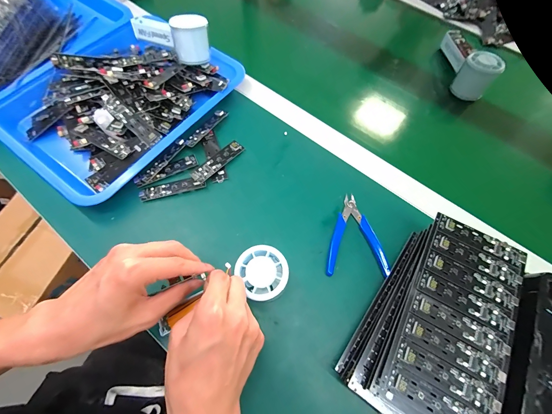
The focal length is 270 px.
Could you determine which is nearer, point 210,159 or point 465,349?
point 465,349

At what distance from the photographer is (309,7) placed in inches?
45.38

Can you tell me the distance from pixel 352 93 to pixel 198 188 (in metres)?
1.256

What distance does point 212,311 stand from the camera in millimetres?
215

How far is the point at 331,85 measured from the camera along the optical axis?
4.543ft

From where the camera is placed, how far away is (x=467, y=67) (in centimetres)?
45.6

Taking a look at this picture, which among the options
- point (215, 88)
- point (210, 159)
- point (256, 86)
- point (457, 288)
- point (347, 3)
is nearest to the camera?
point (457, 288)

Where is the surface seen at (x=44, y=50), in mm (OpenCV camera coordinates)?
(-415, -281, 476)

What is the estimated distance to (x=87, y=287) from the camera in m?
0.217

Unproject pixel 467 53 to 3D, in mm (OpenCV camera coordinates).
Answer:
(333, -268, 462)

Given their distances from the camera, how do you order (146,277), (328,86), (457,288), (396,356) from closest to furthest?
(146,277)
(396,356)
(457,288)
(328,86)

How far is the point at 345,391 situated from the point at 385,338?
79 millimetres

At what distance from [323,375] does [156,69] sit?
1.658 ft

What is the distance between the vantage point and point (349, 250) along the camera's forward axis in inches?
13.94

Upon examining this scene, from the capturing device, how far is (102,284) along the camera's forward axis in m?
0.211

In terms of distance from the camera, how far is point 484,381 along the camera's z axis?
24.3 centimetres

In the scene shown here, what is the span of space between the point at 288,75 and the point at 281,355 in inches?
55.09

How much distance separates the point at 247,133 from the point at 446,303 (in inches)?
13.66

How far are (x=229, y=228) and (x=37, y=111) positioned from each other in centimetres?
36.8

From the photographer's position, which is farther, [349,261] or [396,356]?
[349,261]

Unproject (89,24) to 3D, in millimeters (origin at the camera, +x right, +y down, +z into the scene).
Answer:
(-366, -358, 522)

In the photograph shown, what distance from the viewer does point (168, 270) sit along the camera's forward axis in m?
0.238

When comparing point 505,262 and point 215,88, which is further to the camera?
point 215,88
